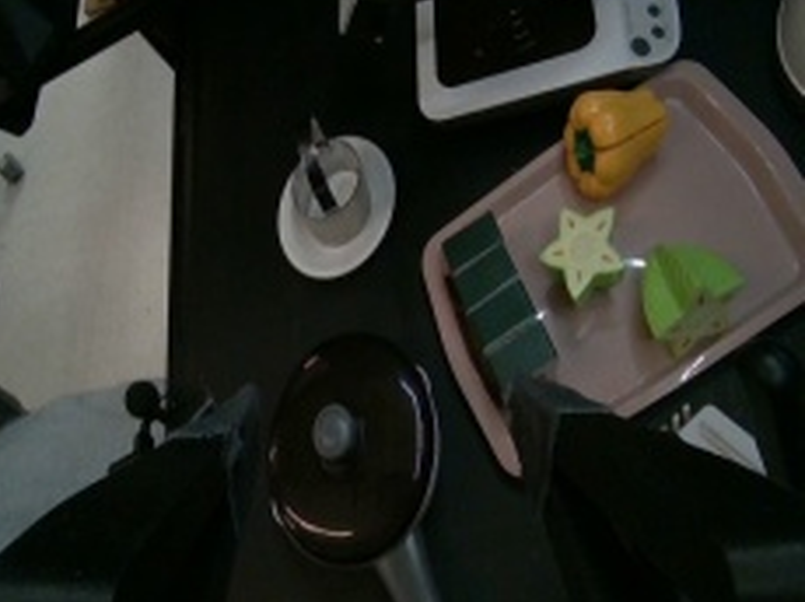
(1) From this vantage point, how far off is the pink tray?
Solution: 369 millimetres
(2) The yellow pepper: how wide?
Solution: 62 millimetres
